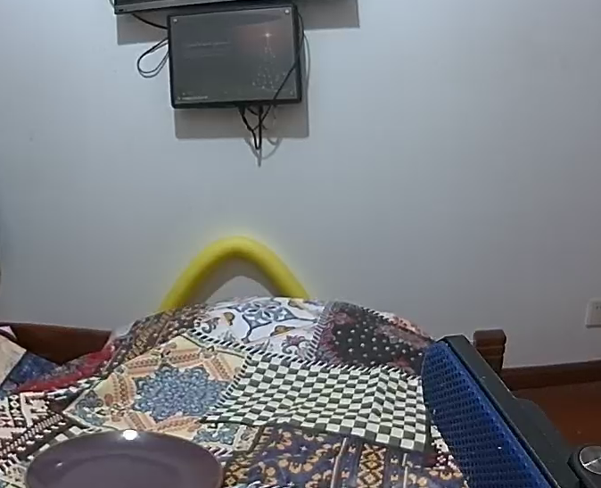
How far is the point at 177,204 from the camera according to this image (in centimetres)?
172.0

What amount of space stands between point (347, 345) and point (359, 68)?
1.004 m

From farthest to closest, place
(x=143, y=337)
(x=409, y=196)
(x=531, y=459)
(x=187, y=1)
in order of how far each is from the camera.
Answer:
(x=409, y=196) → (x=187, y=1) → (x=143, y=337) → (x=531, y=459)

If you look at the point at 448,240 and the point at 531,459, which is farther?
the point at 448,240

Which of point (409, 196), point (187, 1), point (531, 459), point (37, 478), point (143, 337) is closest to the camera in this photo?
point (531, 459)

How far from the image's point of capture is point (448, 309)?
1.756 meters

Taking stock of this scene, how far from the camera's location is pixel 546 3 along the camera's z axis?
1.494 meters

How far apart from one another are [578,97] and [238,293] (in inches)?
49.86

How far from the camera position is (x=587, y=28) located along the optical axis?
4.928 ft

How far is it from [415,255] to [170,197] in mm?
795

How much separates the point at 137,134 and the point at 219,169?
0.949 feet

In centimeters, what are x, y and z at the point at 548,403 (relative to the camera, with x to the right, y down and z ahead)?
(86.2, 54.6, 169.6)

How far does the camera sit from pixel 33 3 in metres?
1.579

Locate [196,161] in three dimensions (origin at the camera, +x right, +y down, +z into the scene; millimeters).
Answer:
(-322, -255, 1684)

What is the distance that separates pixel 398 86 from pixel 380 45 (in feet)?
0.443

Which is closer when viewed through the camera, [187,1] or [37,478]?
[37,478]

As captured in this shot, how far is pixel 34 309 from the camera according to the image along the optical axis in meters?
1.845

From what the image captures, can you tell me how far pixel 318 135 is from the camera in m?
1.643

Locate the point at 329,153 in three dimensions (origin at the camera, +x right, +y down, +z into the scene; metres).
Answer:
(0.090, -0.271, 1.655)

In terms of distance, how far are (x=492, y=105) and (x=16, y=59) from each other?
157.4 cm

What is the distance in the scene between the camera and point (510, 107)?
1.585 m

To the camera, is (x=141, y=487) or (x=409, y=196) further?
(x=409, y=196)

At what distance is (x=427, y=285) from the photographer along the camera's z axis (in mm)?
1738
